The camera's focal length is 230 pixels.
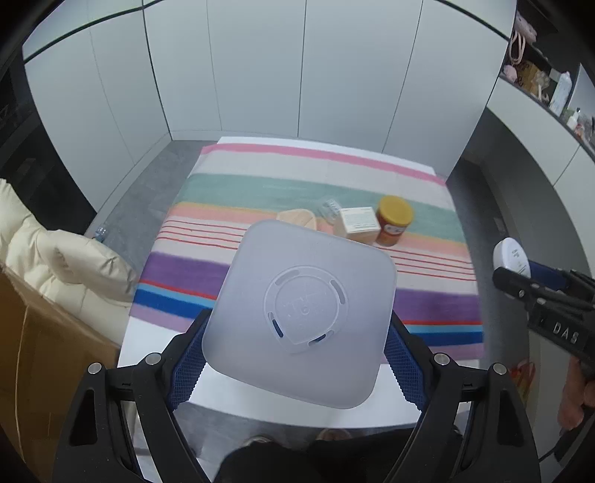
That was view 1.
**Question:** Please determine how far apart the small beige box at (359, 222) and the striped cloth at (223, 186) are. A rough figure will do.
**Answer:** Around 26 centimetres, point to point.

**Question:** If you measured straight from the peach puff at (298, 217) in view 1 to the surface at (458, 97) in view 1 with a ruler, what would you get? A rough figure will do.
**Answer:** Around 107 centimetres.

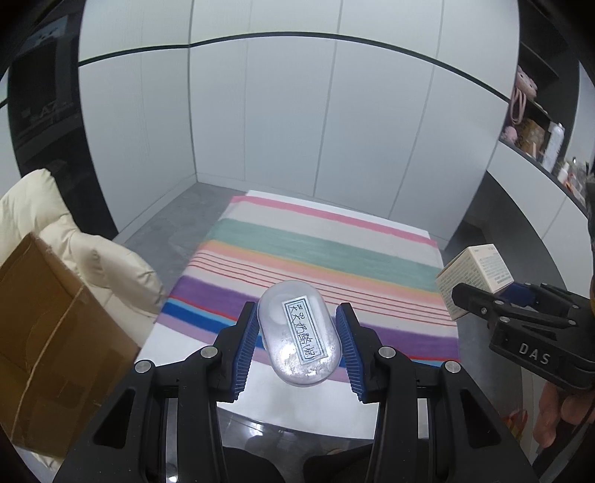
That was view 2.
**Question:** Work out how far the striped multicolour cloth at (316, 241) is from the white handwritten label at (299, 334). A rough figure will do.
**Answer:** Roughly 42 centimetres.

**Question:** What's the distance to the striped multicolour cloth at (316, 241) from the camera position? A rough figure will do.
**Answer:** That's 52 centimetres.

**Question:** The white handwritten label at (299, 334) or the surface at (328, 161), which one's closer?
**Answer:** The nearer one is the white handwritten label at (299, 334).

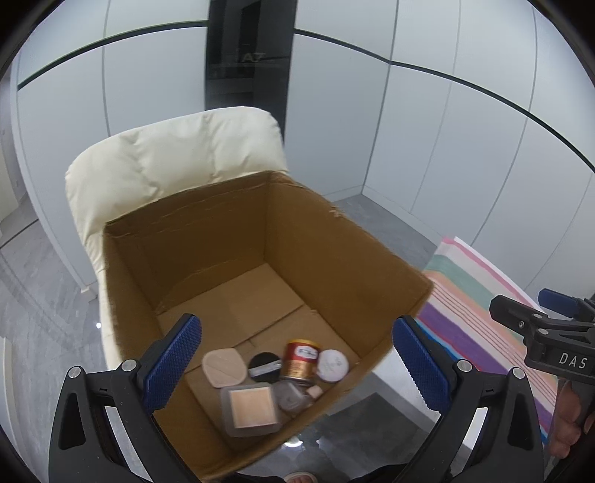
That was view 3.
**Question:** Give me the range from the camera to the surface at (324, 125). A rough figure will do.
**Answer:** The depth is 109 centimetres.

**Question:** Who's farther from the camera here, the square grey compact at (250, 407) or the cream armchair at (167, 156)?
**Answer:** The cream armchair, by depth.

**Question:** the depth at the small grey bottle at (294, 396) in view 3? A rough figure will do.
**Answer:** Estimated at 27 centimetres.

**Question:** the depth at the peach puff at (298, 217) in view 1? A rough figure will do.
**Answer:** About 35 centimetres.

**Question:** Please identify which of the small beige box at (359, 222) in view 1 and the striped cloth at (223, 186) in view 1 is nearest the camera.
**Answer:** The small beige box, it seems.

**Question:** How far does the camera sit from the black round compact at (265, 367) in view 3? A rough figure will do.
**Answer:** Around 32 centimetres.

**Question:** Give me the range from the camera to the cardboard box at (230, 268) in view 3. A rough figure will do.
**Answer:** It's 44 centimetres away.

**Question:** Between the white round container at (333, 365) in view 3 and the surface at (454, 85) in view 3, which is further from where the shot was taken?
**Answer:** The surface at (454, 85) in view 3 is the more distant one.

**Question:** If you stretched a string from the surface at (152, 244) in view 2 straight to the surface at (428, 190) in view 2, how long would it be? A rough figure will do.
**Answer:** Close to 156 centimetres.

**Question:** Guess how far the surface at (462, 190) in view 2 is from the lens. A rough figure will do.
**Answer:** Maybe 99 centimetres.

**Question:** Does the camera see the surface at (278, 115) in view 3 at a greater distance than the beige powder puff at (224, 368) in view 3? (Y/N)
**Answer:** Y.

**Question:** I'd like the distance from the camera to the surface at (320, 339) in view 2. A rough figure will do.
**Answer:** Around 11 centimetres.

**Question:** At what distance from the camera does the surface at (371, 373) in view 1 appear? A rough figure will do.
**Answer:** It's about 9 centimetres away.

